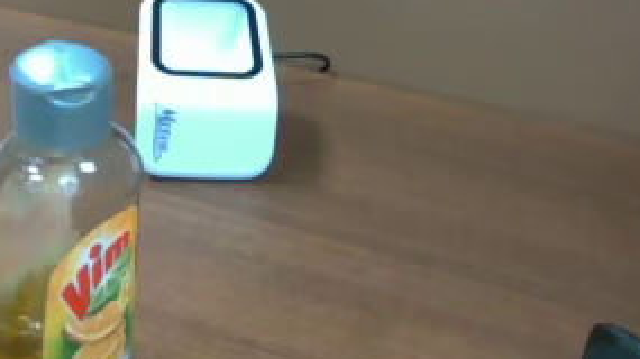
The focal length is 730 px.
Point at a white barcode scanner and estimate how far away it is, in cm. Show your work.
Pixel: (205, 129)
Endpoints: (138, 84), (275, 84)
Size in the image = 275 - 138 = 137 px
True size ≈ 8.7 cm
Distance from the camera = focal length * true size / size in the image = 730 * 8.7 / 137 = 46.4 cm
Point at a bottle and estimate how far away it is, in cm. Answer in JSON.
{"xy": [66, 171], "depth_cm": 22.9}
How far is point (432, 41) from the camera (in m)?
0.606
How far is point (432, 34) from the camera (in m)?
0.604
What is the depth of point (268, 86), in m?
0.466
